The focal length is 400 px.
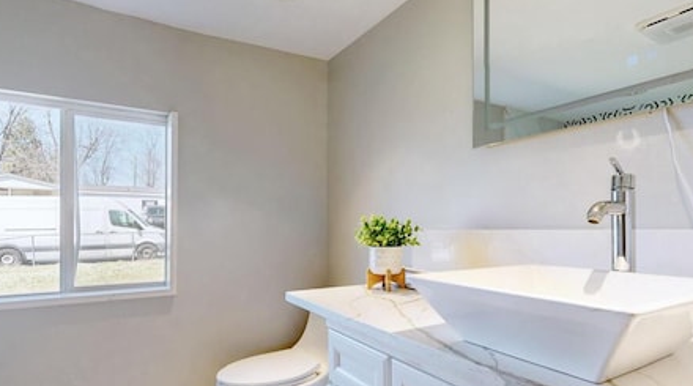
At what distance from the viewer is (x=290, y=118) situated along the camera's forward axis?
94.4 inches

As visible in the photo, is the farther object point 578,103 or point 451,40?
point 451,40

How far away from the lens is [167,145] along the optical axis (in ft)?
6.89

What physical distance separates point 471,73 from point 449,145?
0.88 feet

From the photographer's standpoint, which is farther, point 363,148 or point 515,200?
point 363,148

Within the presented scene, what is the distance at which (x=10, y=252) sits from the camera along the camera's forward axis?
1.80 m

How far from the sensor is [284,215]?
7.63ft

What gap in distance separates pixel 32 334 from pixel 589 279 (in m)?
2.15

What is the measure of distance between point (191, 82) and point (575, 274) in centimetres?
196

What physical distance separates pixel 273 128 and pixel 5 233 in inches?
52.8

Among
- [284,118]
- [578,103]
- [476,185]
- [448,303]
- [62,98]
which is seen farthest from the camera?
[284,118]

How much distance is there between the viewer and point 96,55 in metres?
1.95

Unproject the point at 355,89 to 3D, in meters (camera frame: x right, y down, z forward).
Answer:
(0.05, -0.56, 2.23)

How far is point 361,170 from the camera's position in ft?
7.01

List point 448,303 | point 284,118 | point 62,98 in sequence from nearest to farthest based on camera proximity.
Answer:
point 448,303 → point 62,98 → point 284,118

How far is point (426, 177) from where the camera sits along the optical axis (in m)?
1.68

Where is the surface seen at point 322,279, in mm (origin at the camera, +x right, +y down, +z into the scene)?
(-145, 534, 2403)

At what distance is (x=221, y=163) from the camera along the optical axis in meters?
2.17

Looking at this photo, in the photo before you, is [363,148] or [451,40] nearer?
[451,40]

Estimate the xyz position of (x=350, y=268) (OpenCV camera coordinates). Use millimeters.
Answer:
(26, 427, 2201)

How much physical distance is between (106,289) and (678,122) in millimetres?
2275

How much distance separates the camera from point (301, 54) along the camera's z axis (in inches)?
96.0

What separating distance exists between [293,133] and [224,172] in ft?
1.56
